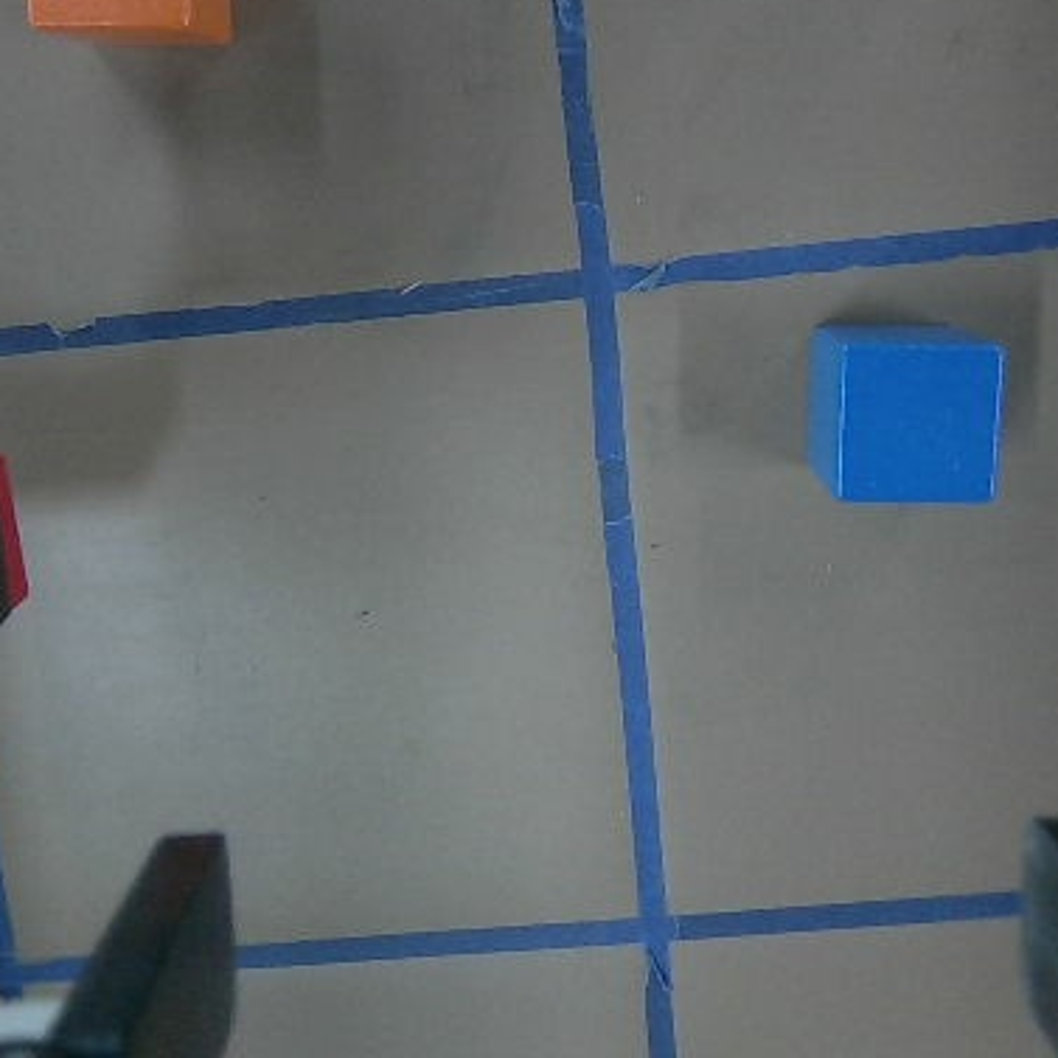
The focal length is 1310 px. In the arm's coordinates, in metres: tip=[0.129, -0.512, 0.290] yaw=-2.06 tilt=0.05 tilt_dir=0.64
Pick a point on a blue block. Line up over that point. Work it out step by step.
Blue block: pixel (905, 399)
Spot straight below the gripper: (600, 475)
Error right in the image ~ 0.092 m
Error up in the image ~ 0.030 m
Image right, in the arm's axes = (cos(yaw), sin(yaw)) = (cos(-2.06), sin(-2.06)) = (-0.470, -0.883)
Image up, in the arm's axes = (-sin(yaw), cos(yaw)) = (0.883, -0.470)
Move = error right * image right + error up * image up = 0.092 * (-0.470, -0.883) + 0.030 * (0.883, -0.470) = (-0.017, -0.095) m
New position = tip + move = (0.129, -0.512) + (-0.017, -0.095) = (0.112, -0.607) m
Length of the move = sqrt((-0.017)**2 + (-0.095)**2) = 0.097 m
Lined up before the move (within 0.02 m)? 0.097 >= 0.02, so no
